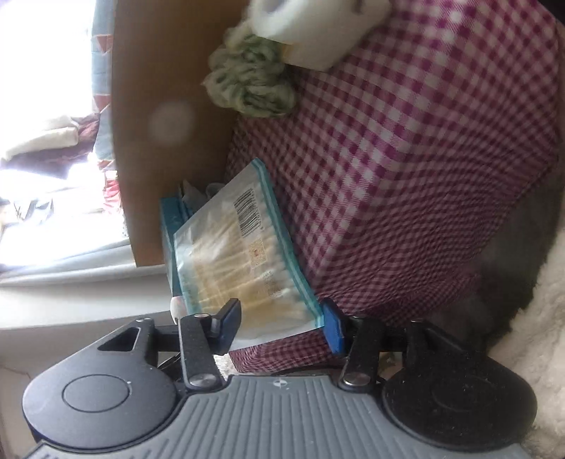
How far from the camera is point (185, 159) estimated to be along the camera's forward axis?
8.37 inches

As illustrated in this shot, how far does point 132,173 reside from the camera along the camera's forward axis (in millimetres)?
197

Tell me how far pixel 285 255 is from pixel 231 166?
123 millimetres

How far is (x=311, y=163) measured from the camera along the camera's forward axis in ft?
0.414

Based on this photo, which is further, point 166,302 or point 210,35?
point 166,302

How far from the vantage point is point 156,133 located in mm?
177

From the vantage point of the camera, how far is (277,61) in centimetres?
10.7

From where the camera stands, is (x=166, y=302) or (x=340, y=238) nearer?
(x=340, y=238)

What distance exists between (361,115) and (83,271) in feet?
4.585

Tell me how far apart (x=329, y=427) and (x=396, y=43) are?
118 millimetres

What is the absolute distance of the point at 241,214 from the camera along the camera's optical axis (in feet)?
0.545

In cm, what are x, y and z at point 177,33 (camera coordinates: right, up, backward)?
(-6.6, 13.0, -11.9)

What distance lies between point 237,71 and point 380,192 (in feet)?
0.309

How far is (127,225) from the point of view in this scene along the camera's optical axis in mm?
245

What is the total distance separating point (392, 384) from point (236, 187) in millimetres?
148

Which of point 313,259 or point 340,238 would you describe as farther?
point 313,259

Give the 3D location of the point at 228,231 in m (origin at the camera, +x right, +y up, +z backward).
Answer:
(-0.036, 0.004, -0.173)

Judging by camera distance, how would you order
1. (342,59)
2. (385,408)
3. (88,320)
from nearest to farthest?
1. (385,408)
2. (342,59)
3. (88,320)

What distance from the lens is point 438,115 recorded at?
72mm

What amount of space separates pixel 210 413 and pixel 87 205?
2.608 m

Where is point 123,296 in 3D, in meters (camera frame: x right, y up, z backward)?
(-0.781, -0.285, -1.104)

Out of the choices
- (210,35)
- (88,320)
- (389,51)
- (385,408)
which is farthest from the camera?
(88,320)

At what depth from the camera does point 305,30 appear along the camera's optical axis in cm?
7.2
